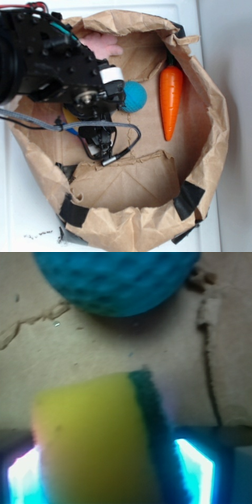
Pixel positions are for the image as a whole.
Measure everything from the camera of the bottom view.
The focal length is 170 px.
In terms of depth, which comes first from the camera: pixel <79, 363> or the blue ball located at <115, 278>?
the blue ball located at <115, 278>

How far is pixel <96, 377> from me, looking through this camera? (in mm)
59mm

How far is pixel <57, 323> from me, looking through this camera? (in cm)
5.8cm

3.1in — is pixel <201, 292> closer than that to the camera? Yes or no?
yes

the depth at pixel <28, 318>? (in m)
0.057m

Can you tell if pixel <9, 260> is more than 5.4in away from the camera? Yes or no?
no

